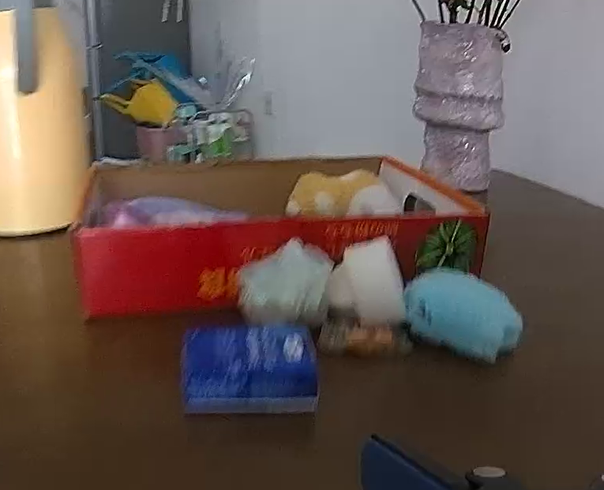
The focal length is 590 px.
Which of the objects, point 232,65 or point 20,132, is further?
point 232,65

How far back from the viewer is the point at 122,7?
2.951 meters

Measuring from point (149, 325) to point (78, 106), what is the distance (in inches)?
12.64

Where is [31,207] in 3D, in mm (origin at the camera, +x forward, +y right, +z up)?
(584, -287, 43)

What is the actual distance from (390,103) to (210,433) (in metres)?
1.258

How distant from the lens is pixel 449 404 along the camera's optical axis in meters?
0.336

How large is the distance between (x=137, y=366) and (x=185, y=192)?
0.979 feet

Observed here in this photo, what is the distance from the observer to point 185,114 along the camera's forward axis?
2531mm

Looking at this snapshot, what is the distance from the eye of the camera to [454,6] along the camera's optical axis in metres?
0.755

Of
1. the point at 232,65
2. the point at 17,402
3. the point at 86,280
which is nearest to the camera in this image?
the point at 17,402

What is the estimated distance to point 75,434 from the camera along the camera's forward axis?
28.7cm

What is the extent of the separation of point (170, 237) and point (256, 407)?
0.474 feet

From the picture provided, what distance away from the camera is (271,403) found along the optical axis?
1.049 feet

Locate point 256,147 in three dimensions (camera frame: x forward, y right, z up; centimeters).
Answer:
(236.0, -17.4, 39.1)

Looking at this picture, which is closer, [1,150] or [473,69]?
[1,150]

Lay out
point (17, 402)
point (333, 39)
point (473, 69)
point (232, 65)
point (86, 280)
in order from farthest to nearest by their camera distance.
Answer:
1. point (232, 65)
2. point (333, 39)
3. point (473, 69)
4. point (86, 280)
5. point (17, 402)

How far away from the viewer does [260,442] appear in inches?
11.63

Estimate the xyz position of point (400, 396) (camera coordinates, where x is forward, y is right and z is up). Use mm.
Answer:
(343, 61, -88)

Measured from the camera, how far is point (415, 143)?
1359 millimetres

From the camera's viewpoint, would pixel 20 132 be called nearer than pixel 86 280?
No

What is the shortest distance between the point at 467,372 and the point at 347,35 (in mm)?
1376

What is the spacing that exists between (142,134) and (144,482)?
2.882m

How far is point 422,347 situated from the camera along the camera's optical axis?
40.0cm
